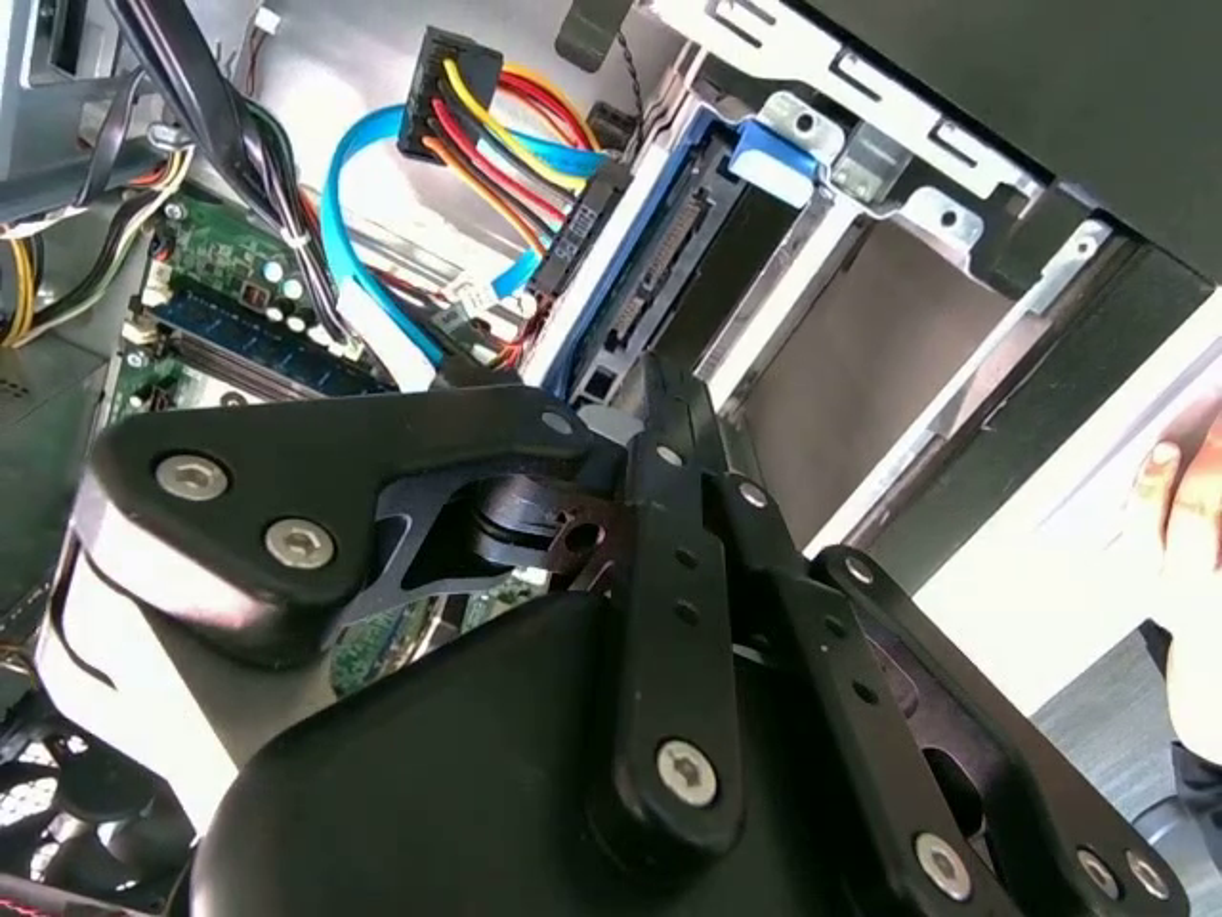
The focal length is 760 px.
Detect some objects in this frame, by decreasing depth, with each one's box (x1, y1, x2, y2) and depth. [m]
- black cooling fan: [0, 711, 195, 911]; 0.311 m
- green motherboard: [166, 195, 309, 311]; 0.303 m
- black cable bundle: [32, 191, 157, 329]; 0.288 m
- black power connector: [586, 101, 640, 151]; 0.260 m
- black cable bundle: [73, 69, 143, 208]; 0.221 m
- black cable bundle: [109, 0, 348, 342]; 0.214 m
- black power connector: [397, 27, 504, 164]; 0.145 m
- black power connector: [529, 159, 630, 298]; 0.126 m

